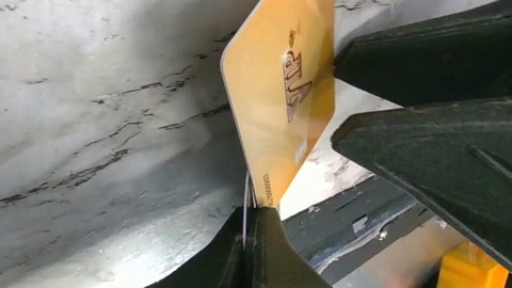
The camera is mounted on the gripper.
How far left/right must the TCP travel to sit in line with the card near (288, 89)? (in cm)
Right: 1.1 centimeters
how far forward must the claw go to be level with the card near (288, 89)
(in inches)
0.7 inches
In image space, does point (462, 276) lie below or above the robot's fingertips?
Below
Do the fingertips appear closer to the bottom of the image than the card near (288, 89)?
Yes
